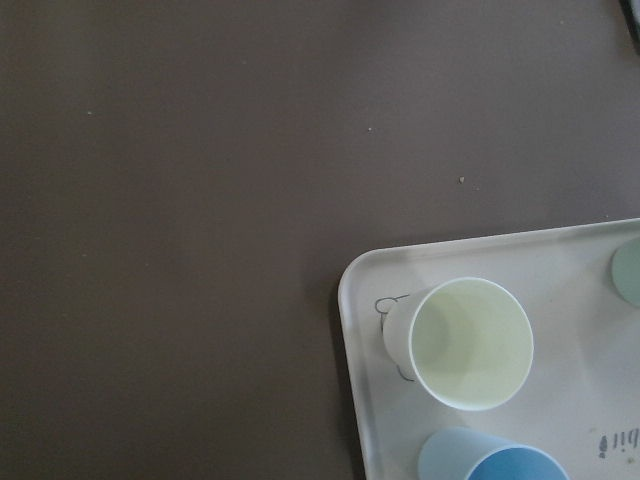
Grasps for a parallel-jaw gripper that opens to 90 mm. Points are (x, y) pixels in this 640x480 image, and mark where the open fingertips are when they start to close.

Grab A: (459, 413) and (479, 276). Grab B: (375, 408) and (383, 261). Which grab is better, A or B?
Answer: A

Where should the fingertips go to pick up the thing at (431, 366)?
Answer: [[410, 395], [429, 274]]

